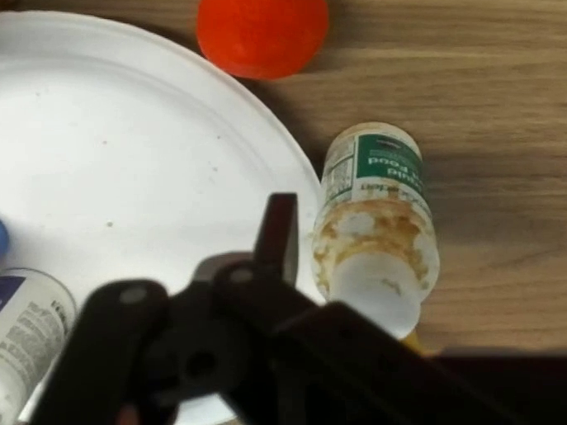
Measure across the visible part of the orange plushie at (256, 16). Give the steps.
Physical size ≈ 4.4 cm
Opposite edges: (197, 13), (328, 21)
Size in pixels = √((328 - 197)² + (21 - 13)²) = 131 px
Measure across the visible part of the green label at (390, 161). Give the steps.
Physical size ≈ 2.6 cm
Opposite edges: (357, 153), (420, 170)
Size in pixels = √((420 - 357)² + (170 - 153)²) = 65 px
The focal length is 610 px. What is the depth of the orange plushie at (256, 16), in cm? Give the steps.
Depth = focal length · physical size / size in pixels = 610 · 4.4 / 131 = 20.5 cm
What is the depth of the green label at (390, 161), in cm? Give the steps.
Depth = focal length · physical size / size in pixels = 610 · 2.6 / 65 = 24.4 cm
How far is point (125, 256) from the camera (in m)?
0.285
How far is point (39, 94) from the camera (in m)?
0.249
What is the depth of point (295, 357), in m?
0.090
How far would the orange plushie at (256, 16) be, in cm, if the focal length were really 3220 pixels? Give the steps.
Depth = focal length · physical size / size in pixels = 3220 · 4.4 / 131 = 108.2 cm
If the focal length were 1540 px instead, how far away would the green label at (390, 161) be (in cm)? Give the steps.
Depth = focal length · physical size / size in pixels = 1540 · 2.6 / 65 = 61.6 cm
